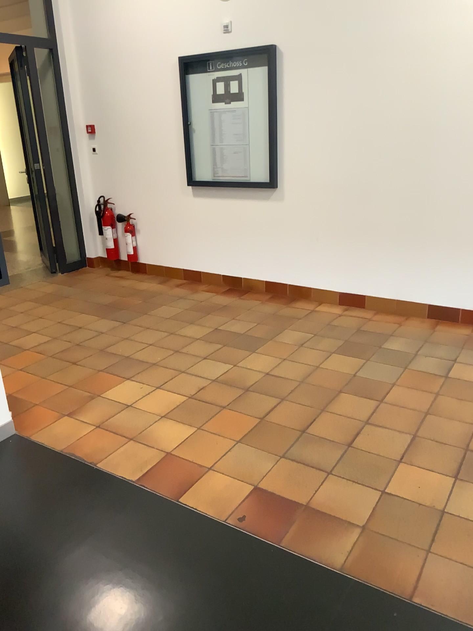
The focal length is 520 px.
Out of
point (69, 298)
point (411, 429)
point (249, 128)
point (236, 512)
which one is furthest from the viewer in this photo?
point (69, 298)

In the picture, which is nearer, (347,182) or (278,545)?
(278,545)

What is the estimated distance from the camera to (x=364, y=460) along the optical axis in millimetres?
2465

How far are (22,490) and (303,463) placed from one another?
1277 mm

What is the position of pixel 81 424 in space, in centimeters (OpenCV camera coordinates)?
(-84, 63, 285)

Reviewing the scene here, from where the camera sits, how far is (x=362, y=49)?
3895mm

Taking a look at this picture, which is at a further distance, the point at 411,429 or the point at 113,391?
the point at 113,391

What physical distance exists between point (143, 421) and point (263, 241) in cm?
248

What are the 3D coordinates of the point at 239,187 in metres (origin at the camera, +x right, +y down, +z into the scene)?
(0.03, -1.11, 4.82)

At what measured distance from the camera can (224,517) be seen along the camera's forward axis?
7.03ft

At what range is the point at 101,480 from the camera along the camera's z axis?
2387mm

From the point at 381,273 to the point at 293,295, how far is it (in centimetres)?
83

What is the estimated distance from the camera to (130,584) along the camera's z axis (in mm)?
1837

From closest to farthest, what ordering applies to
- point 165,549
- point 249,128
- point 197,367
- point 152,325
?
1. point 165,549
2. point 197,367
3. point 152,325
4. point 249,128

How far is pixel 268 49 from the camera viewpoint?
428cm

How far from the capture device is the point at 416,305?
4367 mm

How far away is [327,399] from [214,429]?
2.31 feet

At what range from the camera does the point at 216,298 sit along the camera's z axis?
4.79 meters

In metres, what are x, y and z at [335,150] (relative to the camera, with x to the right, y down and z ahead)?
(0.80, -1.28, 4.23)

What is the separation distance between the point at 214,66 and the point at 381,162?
1.73 meters

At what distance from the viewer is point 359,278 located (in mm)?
4480

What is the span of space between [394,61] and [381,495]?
307 cm

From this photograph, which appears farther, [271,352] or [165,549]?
[271,352]
